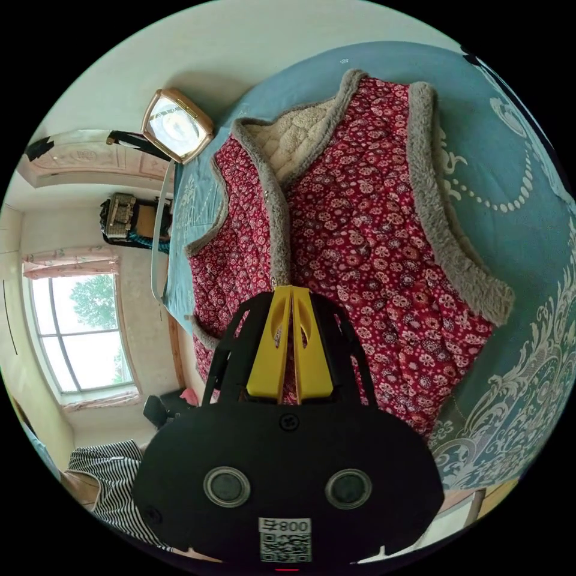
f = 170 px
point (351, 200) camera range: 17.2cm
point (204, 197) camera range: 49.5cm
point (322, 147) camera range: 18.3cm
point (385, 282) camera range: 15.5cm
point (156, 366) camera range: 237.8cm
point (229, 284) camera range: 33.6cm
